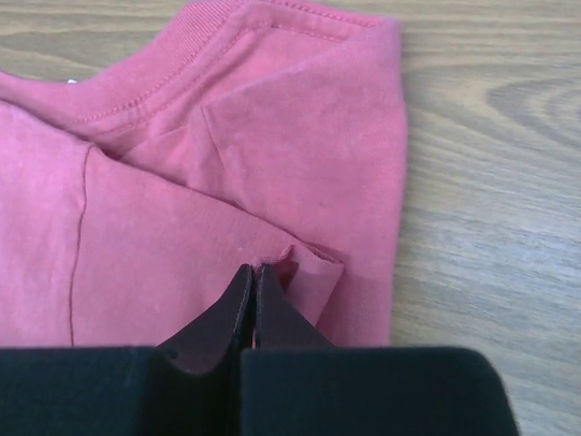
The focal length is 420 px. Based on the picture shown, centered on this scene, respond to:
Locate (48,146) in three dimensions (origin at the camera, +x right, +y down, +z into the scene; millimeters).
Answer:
(-99, -29, 168)

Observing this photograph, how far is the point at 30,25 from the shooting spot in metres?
0.193

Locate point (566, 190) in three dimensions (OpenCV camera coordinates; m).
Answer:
(0.093, -0.009, 0.145)

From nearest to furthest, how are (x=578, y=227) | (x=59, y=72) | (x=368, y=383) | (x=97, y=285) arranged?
(x=368, y=383)
(x=578, y=227)
(x=97, y=285)
(x=59, y=72)

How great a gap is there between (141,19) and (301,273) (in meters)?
0.130

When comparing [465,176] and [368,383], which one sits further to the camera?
[465,176]

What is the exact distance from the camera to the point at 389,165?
0.479ft

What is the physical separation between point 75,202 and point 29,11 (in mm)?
104

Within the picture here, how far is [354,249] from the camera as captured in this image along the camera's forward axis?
0.496 ft

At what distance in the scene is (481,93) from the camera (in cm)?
15.0

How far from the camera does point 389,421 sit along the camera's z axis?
0.102 ft

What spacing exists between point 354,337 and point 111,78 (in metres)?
0.141

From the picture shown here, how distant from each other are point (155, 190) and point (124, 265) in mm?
33

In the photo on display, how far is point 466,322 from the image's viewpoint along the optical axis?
0.154 metres

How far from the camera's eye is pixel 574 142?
14.4cm

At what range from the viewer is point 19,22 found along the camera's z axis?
195 mm

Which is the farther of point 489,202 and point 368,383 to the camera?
point 489,202

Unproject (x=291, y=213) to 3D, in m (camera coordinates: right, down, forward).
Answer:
(0.000, -0.002, 0.155)

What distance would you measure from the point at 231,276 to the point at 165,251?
0.028m

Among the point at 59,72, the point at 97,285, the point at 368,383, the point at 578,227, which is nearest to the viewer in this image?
the point at 368,383

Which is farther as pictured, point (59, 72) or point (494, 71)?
point (59, 72)

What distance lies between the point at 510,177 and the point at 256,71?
9.9 cm

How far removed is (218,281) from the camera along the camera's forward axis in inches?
6.14
